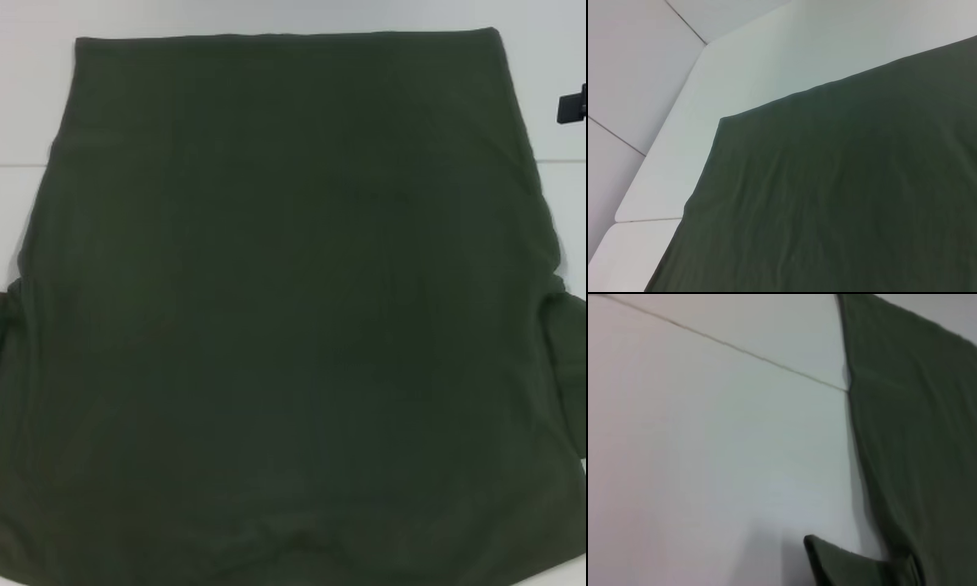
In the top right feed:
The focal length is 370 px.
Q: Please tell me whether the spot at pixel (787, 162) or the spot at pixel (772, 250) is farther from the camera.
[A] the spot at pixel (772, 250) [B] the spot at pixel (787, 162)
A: [B]
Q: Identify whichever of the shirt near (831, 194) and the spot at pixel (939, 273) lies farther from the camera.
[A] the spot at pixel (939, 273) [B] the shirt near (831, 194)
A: [B]
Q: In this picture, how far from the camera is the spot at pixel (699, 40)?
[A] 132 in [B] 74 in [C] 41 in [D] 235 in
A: [C]
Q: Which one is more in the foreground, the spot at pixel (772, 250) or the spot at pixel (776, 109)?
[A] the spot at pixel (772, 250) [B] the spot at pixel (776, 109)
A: [A]
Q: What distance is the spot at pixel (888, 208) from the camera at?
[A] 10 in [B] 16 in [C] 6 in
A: [B]
